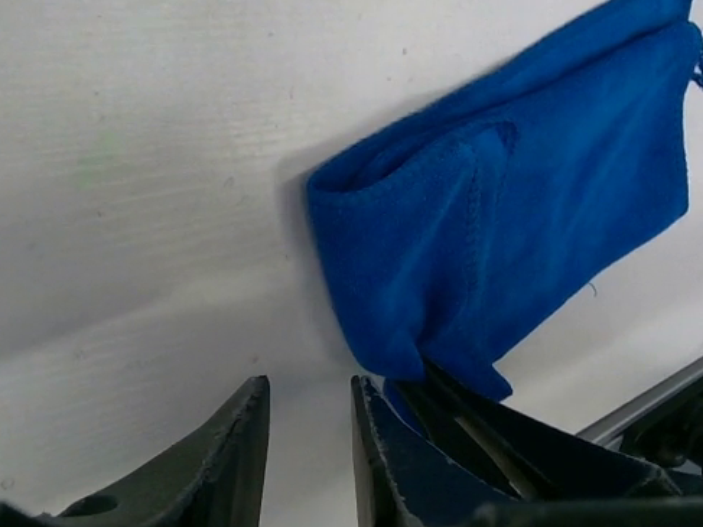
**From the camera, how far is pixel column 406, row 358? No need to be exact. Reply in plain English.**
Depth: 9 inches.

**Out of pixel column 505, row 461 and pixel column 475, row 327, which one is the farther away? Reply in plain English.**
Pixel column 475, row 327, I'd say.

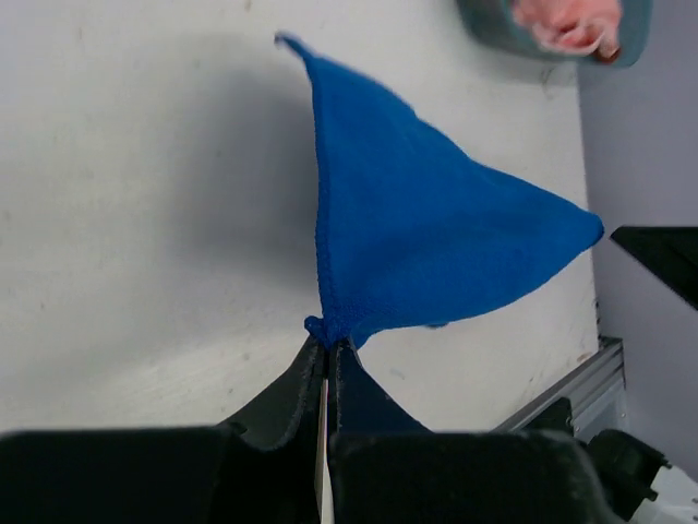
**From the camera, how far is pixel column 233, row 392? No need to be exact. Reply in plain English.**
Depth: 13 inches.

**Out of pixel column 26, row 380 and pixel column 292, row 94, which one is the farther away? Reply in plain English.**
Pixel column 292, row 94, I'd say.

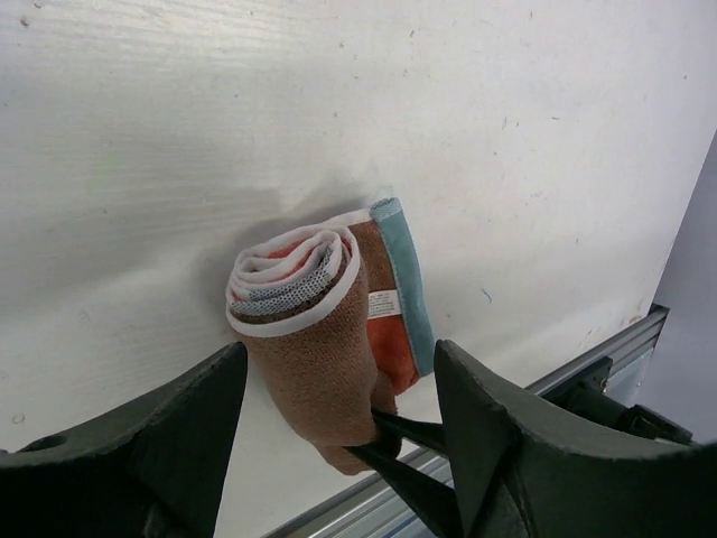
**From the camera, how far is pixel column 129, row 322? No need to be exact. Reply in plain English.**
Depth: 7 inches.

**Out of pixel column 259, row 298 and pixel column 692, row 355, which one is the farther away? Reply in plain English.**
Pixel column 692, row 355, I'd say.

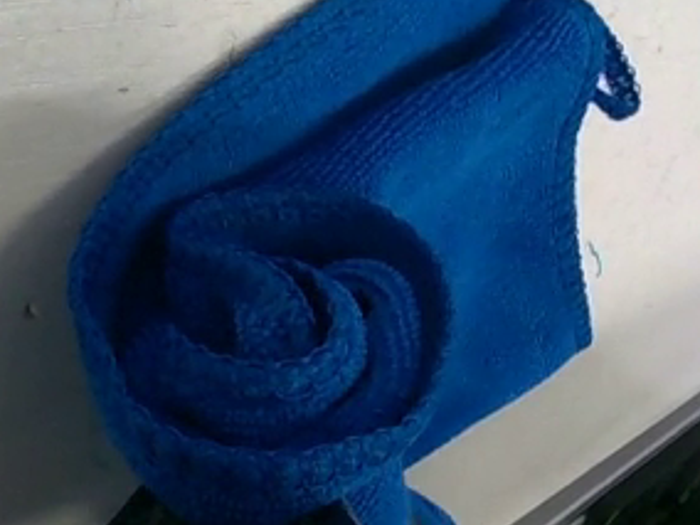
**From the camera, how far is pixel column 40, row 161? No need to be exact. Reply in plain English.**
Depth: 5 inches.

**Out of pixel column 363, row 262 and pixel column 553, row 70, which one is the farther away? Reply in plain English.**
Pixel column 553, row 70, I'd say.

